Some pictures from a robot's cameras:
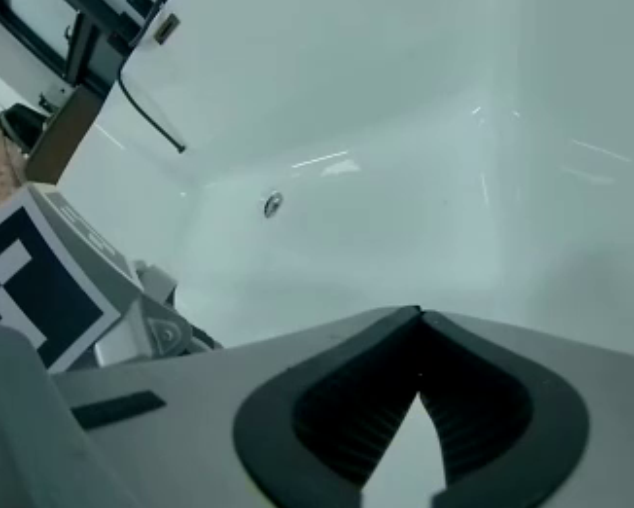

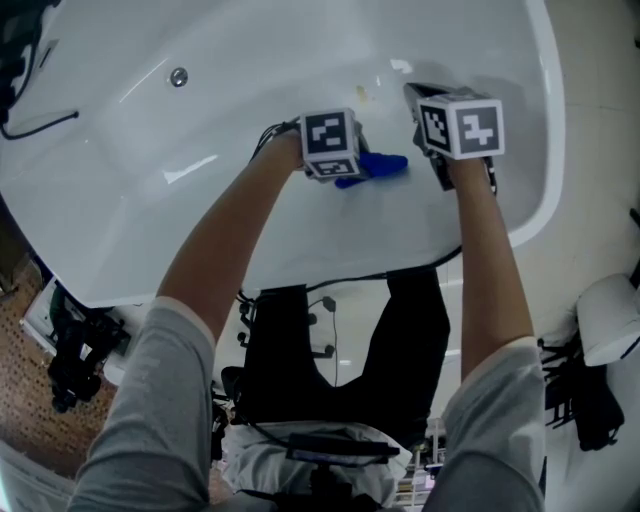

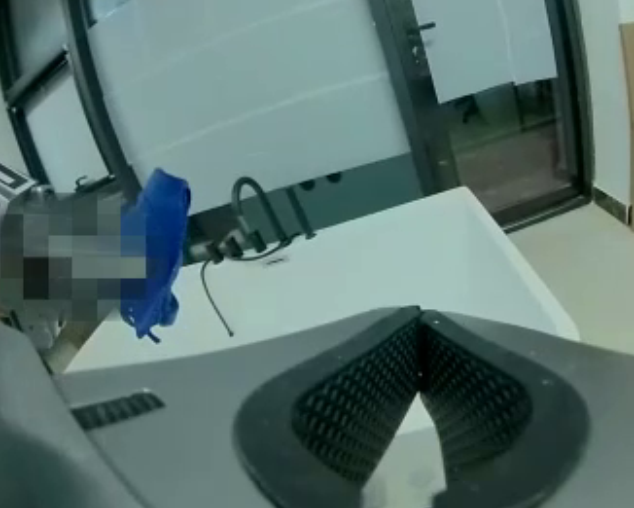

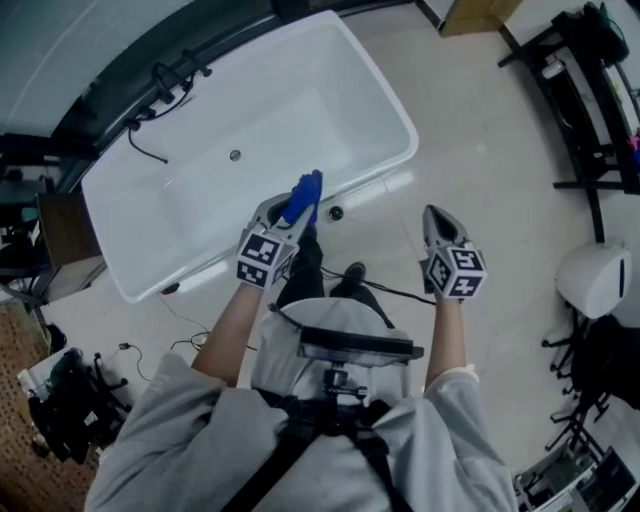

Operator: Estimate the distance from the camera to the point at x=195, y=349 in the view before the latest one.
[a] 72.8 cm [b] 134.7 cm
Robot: [b] 134.7 cm
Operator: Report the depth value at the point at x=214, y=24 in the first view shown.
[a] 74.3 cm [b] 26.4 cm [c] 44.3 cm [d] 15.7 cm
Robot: [c] 44.3 cm
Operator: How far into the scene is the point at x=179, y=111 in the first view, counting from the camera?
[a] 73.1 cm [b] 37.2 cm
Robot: [a] 73.1 cm
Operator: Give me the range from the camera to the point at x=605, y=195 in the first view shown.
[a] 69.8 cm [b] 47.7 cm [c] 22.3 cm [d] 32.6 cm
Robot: [c] 22.3 cm
